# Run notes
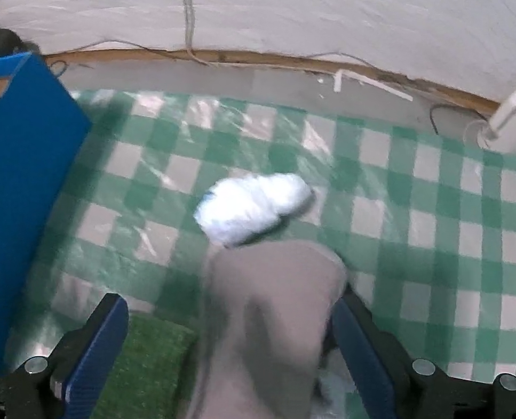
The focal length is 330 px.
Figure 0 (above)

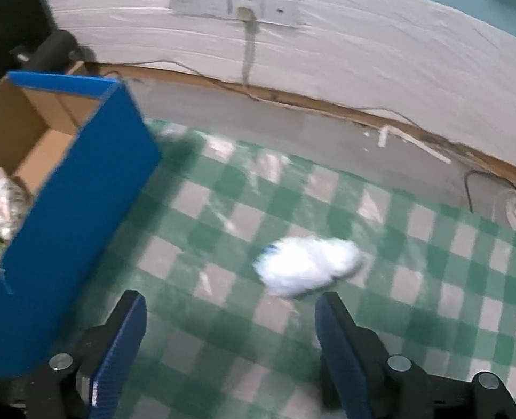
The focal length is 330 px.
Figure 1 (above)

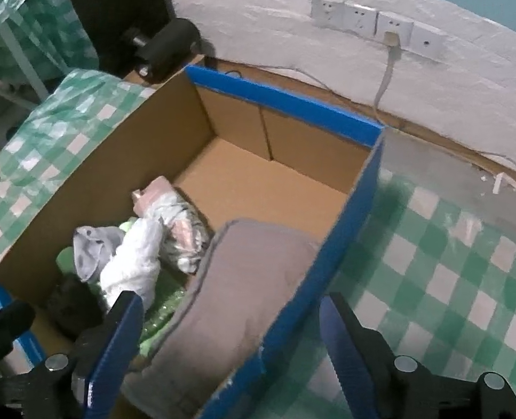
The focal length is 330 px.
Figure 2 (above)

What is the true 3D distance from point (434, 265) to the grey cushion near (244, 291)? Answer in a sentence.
A straight line from point (434, 265) to the grey cushion near (244, 291) would be 19.6 centimeters long.
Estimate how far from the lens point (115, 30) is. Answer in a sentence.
The image puts point (115, 30) at a depth of 80.2 centimeters.
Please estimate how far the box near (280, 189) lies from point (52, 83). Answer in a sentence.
Between the box near (280, 189) and point (52, 83), the distance is 56.0 centimeters.
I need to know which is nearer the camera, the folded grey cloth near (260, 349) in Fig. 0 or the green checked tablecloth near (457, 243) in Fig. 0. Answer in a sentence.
Between the folded grey cloth near (260, 349) in Fig. 0 and the green checked tablecloth near (457, 243) in Fig. 0, the one closer to the camera is the folded grey cloth.
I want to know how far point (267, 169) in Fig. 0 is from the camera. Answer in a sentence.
Point (267, 169) in Fig. 0 appears at a camera distance of 30.4 centimeters.
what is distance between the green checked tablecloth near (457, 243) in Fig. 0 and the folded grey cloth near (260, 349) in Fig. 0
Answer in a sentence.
The green checked tablecloth near (457, 243) in Fig. 0 and the folded grey cloth near (260, 349) in Fig. 0 are 22.4 centimeters apart.
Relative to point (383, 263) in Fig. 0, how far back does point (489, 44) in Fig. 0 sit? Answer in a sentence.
The camera's distance to point (489, 44) in Fig. 0 is greater than its distance to point (383, 263) in Fig. 0 by 34.3 centimeters.
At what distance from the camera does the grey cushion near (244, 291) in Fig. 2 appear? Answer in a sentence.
The depth at the grey cushion near (244, 291) in Fig. 2 is 26.8 centimeters.
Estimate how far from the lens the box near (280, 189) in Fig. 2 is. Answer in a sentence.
The depth of the box near (280, 189) in Fig. 2 is 35.8 centimeters.
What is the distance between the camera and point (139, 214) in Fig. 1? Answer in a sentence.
From where the picture was taken, point (139, 214) in Fig. 1 is about 31.2 centimeters away.
